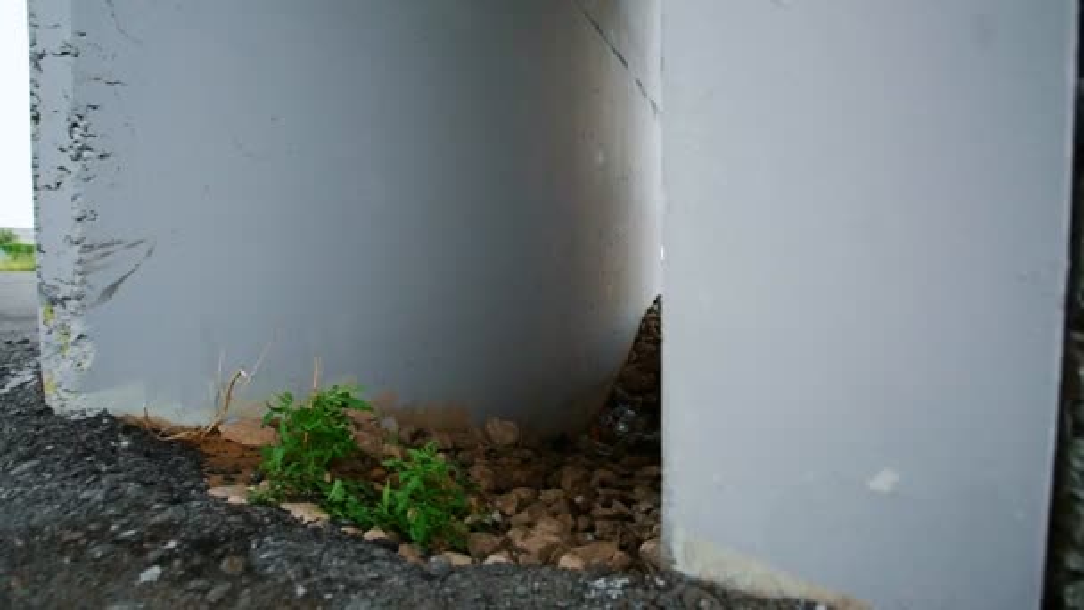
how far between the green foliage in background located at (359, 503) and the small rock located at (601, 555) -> Around 18.6 cm, point to point.
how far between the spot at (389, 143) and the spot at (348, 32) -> Around 11.4 cm, point to point.
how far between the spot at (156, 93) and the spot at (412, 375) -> Around 36.7 cm, point to point.
